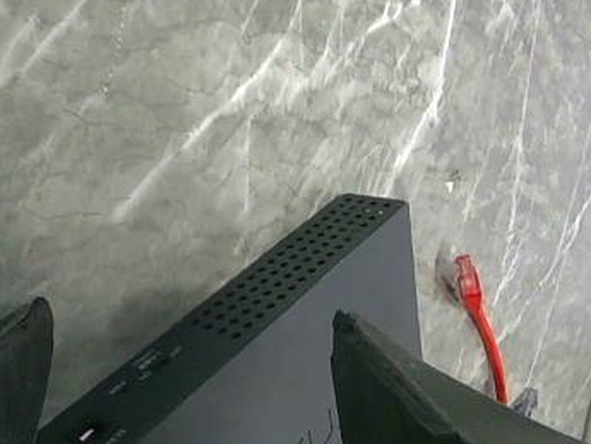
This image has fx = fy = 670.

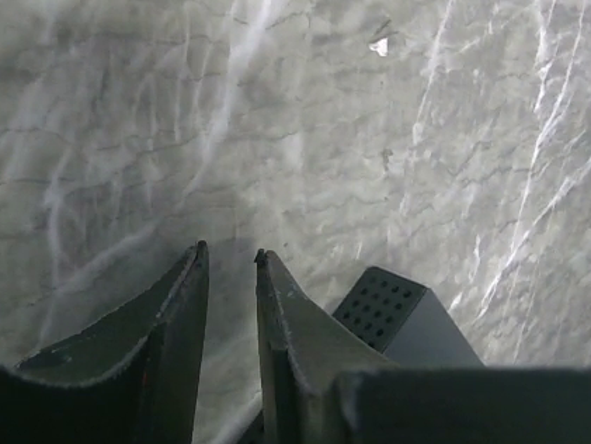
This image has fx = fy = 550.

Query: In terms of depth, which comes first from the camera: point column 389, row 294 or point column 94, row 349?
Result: point column 94, row 349
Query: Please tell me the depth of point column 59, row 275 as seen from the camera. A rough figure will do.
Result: approx. 13 centimetres
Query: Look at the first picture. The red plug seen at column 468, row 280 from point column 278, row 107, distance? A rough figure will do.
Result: approx. 15 centimetres
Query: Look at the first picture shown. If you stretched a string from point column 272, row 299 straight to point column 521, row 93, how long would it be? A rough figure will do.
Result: approx. 25 centimetres
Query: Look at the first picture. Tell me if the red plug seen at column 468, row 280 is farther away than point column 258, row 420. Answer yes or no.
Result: yes
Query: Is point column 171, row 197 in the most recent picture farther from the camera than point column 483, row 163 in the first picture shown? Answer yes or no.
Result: no
